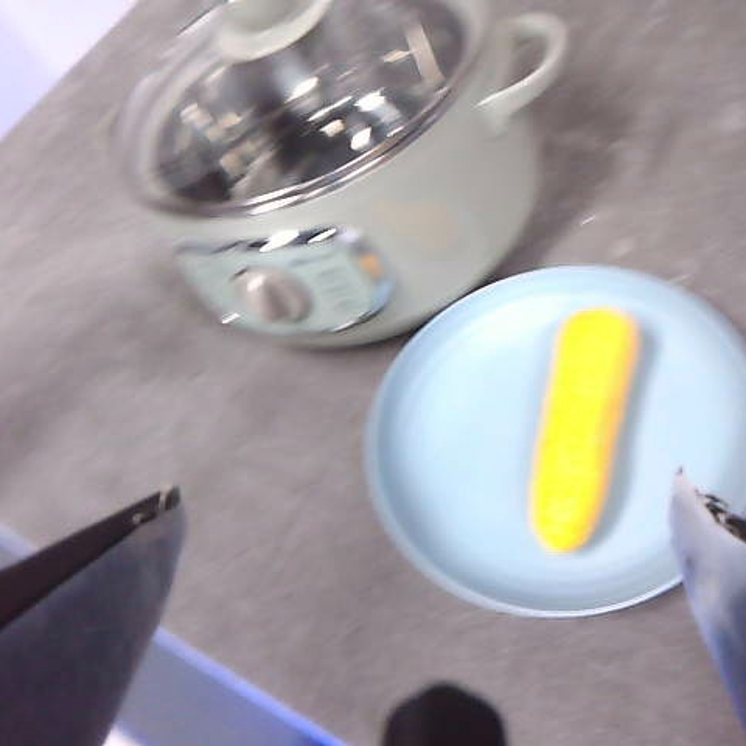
For the corn to be kept by the crop, which half of the frame should be trimmed off, left or right?
Answer: left
To keep clear of the corn, which way should the gripper head, left or right, from the camera's view?
Answer: left
